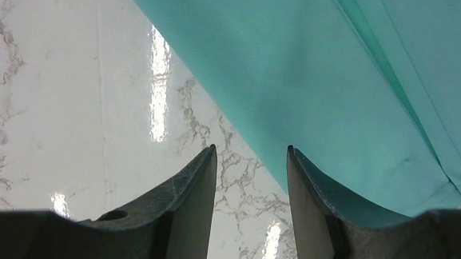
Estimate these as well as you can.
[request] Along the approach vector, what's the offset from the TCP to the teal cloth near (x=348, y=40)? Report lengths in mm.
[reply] Approximately 80 millimetres.
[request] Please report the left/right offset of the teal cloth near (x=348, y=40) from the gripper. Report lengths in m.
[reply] It's 0.062 metres right.
